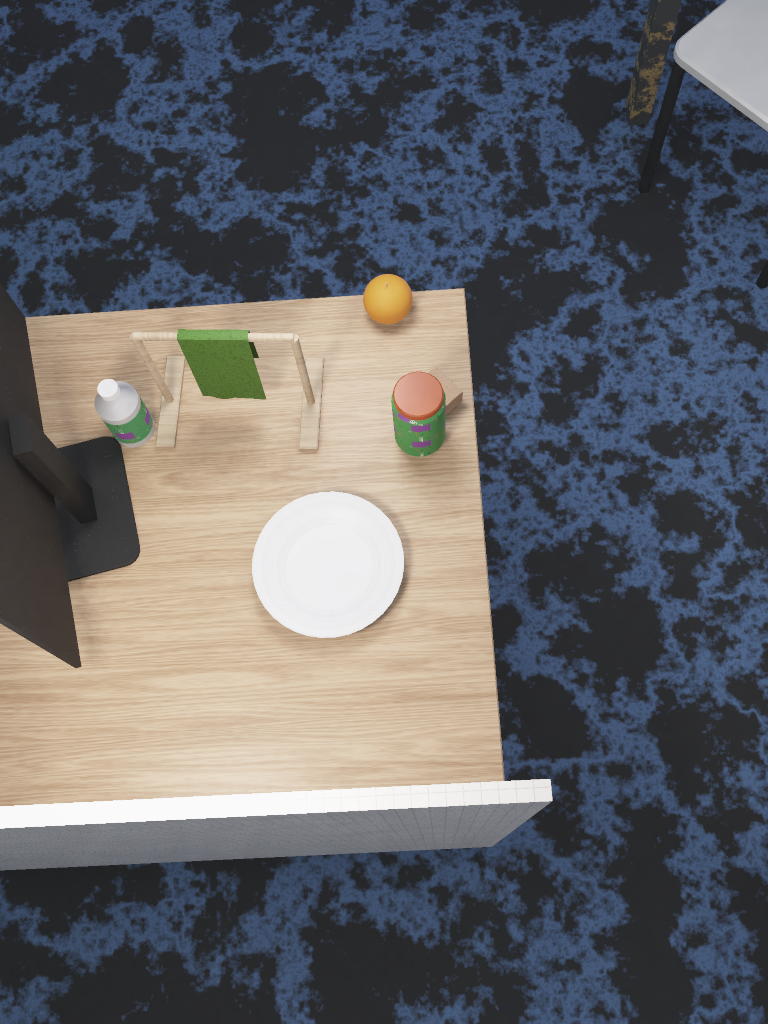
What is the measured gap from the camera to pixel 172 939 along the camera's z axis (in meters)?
2.04

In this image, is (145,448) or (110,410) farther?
(145,448)

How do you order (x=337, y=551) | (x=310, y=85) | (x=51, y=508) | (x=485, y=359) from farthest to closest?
(x=310, y=85) → (x=485, y=359) → (x=337, y=551) → (x=51, y=508)

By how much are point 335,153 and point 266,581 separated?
153.4 cm

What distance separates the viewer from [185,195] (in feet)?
8.69

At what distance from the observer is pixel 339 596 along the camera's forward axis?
5.023ft

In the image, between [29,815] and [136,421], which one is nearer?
[29,815]

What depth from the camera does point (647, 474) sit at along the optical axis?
7.631 ft

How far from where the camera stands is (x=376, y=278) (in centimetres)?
164.3

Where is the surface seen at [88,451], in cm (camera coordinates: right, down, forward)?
(-46.5, -9.5, 162.6)

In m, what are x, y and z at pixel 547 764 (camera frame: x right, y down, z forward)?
(0.335, 0.518, 2.123)

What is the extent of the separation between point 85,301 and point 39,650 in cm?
127.6

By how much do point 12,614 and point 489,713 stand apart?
26.11 inches

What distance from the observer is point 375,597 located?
1.52m

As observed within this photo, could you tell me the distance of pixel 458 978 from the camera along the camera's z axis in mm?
1995

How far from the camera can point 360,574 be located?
5.056ft

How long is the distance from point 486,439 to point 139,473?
0.98 metres
